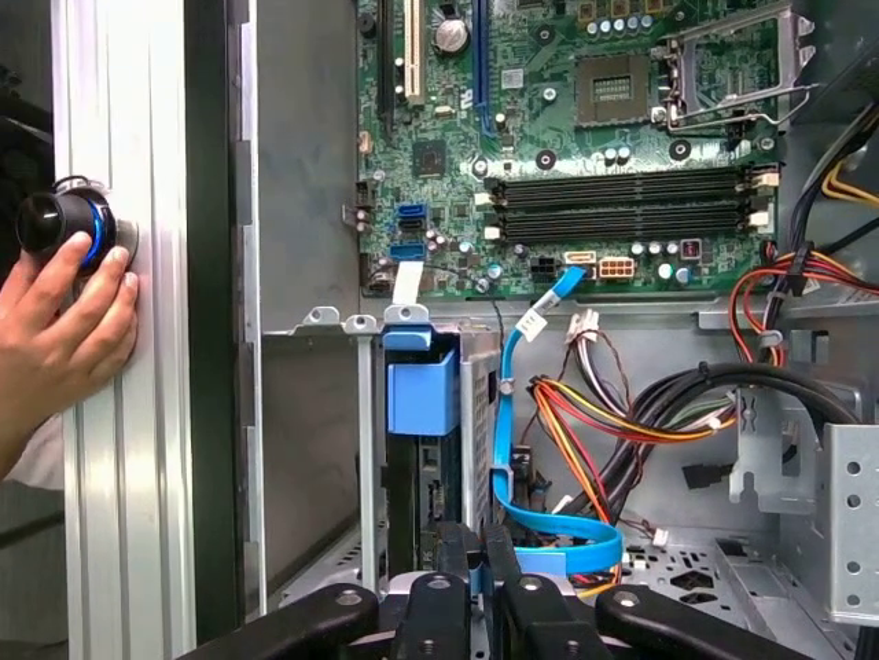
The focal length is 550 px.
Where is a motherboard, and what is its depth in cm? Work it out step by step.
Position in the image: (544, 136)
Edges: (359, 149), (778, 149)
Span in the image = 778 - 359 = 419 px
Actual span ~ 24.2 cm
Depth = focal length * actual span / span in the image = 550 * 24.2 / 419 = 31.8 cm
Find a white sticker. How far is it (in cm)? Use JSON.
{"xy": [532, 323], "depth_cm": 27.9}
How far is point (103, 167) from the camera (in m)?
0.42
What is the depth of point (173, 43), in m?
0.41
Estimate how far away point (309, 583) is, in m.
0.24
